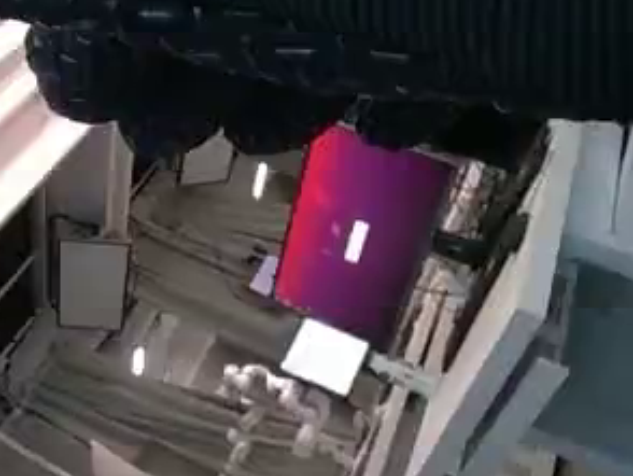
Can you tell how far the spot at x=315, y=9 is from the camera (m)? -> I'd say 0.066 m.
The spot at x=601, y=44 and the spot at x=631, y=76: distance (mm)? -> Somewhere around 3 mm.
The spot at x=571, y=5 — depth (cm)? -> That's 6.1 cm.
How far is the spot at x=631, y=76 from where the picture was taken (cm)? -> Somewhere near 6.3 cm.
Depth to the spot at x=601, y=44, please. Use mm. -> Roughly 62 mm from the viewpoint.
